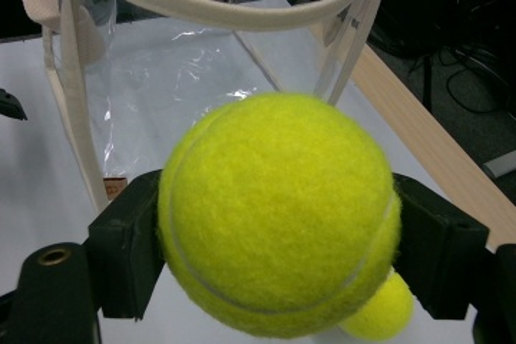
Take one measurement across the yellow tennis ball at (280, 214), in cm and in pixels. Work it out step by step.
Physical span ~ 6.3 cm
Opposite edges: (157, 225), (400, 205)
Span in the image = sqrt((400 - 157)**2 + (225 - 205)**2) = 244 px
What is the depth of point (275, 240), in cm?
6.5
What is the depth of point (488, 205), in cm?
37.5
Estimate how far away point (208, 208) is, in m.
0.069
